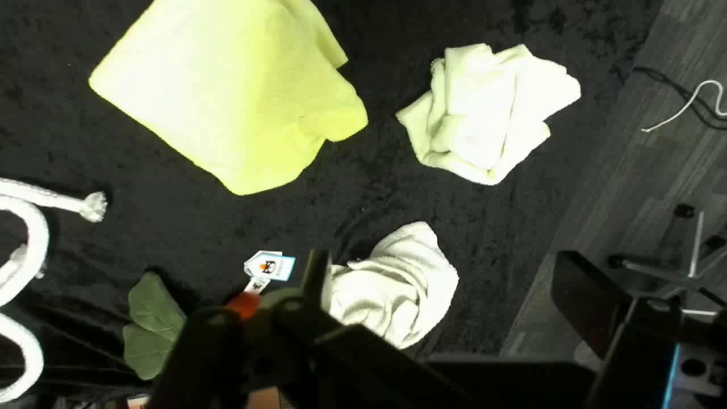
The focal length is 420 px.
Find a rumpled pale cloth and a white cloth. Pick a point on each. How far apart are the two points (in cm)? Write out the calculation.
Rumpled pale cloth: pixel (488, 113), depth ≈ 39.0 cm
White cloth: pixel (414, 272), depth ≈ 46.3 cm
Gap in the image plane ≈ 17.2 cm
Depth gap = 46.3 − 39.0 = 7.3 cm
Total distance = √(gap in the image plane² + depth gap²) = √(17.2² + 7.3²) = 18.7 cm
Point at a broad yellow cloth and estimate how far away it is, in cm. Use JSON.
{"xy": [227, 96], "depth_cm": 34.4}
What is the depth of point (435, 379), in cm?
7.8
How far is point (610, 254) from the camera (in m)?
1.88
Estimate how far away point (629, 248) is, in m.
1.90
